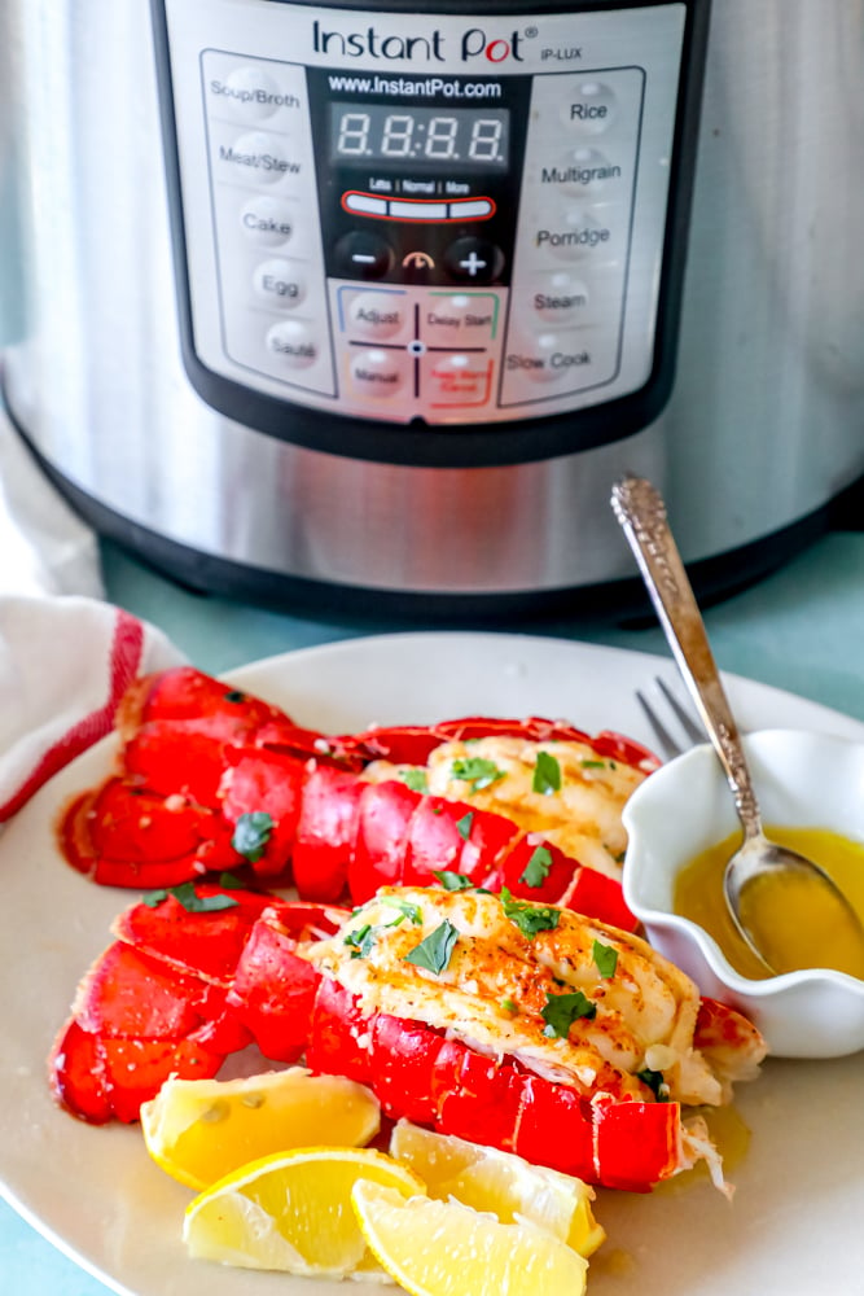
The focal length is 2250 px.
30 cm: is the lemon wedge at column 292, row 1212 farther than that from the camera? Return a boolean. True
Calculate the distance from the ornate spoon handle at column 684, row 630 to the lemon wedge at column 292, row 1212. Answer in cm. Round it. Around 19 cm
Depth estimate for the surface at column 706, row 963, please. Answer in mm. Around 518 mm
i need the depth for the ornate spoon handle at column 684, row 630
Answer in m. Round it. Around 0.59 m
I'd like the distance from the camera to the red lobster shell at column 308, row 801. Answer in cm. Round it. Around 58 cm
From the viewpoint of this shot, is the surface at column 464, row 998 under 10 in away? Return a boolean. False
